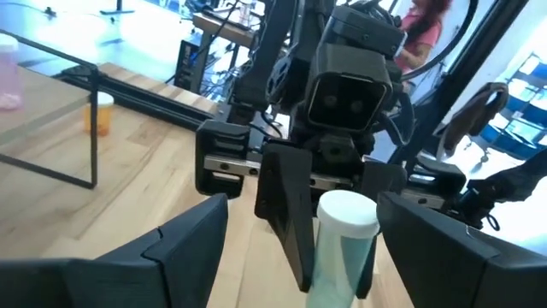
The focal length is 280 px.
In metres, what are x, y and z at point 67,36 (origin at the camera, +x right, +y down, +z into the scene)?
(-2.021, -1.160, 2.644)

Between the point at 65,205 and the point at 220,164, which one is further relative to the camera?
the point at 65,205

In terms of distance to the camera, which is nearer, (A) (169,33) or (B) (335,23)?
(B) (335,23)

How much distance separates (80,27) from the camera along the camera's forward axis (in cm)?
292.9

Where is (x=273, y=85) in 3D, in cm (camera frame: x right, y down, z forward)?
(-0.3, -8.0, 31.5)

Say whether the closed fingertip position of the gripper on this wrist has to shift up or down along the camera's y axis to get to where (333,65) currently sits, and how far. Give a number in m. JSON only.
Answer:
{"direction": "up", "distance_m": 0.075}

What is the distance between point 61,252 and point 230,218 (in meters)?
0.21

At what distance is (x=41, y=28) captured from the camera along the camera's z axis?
8.424 ft

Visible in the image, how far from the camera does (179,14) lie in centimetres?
388.9

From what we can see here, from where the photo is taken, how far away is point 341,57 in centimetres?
17.7

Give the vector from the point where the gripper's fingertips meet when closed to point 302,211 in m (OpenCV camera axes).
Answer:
(0.004, 0.011, 0.042)

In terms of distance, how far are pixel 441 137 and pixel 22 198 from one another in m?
2.34

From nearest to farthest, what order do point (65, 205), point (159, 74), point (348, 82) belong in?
1. point (348, 82)
2. point (65, 205)
3. point (159, 74)

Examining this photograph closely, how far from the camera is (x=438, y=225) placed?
0.244ft

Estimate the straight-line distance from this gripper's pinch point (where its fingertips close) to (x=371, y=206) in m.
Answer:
0.03

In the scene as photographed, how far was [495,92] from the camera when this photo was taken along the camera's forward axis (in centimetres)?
189.0

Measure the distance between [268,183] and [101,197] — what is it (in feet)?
1.03

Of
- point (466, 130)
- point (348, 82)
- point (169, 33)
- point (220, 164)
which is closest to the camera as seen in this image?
point (348, 82)

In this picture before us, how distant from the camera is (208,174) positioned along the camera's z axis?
0.20 m

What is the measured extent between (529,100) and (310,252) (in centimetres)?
446.1

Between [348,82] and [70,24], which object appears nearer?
[348,82]

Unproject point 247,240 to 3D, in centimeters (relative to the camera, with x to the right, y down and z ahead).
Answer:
(-4.3, 12.5, 41.0)

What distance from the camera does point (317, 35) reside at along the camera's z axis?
313 mm

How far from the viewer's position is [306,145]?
200mm

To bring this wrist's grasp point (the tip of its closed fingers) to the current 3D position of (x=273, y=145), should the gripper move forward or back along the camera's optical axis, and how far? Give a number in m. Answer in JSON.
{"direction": "forward", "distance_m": 0.065}

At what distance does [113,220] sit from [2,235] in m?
0.10

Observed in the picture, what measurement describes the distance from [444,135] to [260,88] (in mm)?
1995
